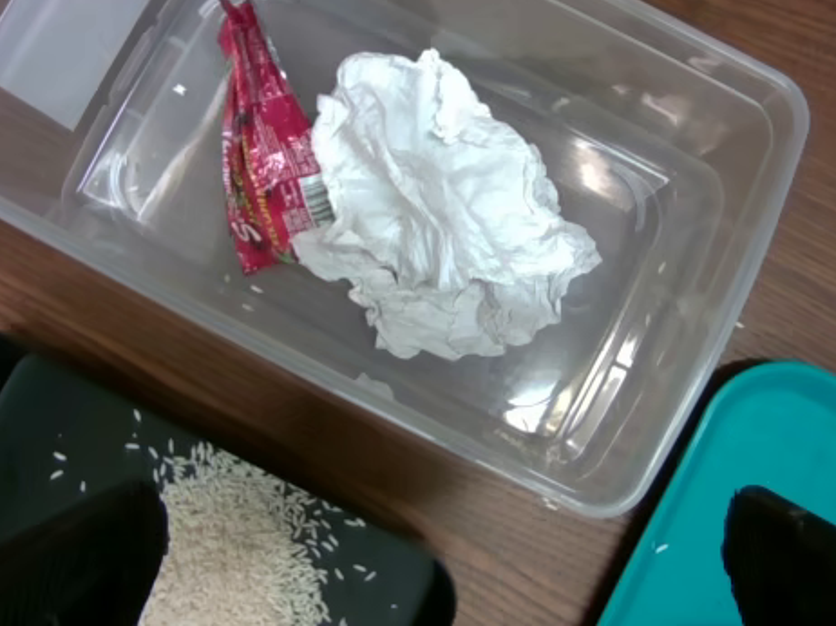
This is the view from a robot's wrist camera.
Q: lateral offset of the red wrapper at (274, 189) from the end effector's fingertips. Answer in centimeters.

Left by 8.7 cm

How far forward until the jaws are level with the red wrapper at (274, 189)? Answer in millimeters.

Around 224 mm

